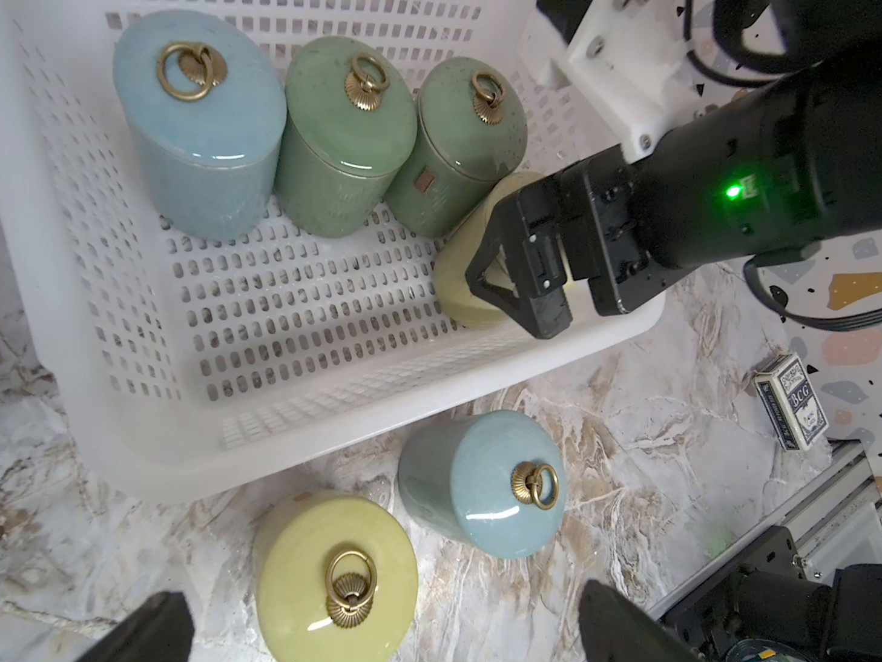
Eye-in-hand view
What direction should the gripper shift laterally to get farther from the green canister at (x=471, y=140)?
left
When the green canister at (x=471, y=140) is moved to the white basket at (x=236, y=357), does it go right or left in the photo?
left
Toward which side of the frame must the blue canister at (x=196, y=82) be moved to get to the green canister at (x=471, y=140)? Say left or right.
right
